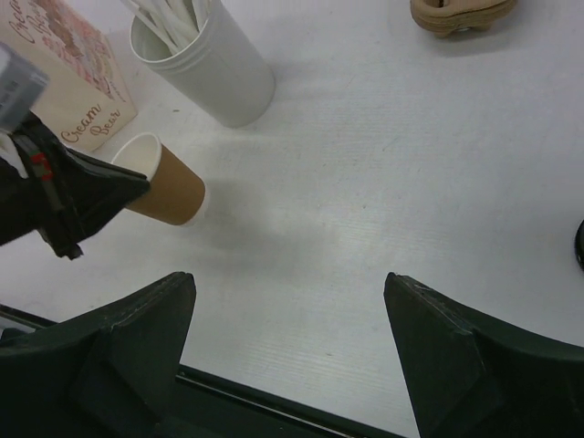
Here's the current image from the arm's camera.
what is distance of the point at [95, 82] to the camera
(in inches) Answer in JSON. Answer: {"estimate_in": 19.8}
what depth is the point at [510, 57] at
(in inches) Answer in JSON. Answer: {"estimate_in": 14.7}
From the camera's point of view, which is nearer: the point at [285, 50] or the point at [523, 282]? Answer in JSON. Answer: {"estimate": "point at [523, 282]"}
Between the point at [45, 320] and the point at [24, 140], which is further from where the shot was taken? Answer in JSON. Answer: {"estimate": "point at [45, 320]"}
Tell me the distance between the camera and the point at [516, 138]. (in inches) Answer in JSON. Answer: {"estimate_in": 13.9}
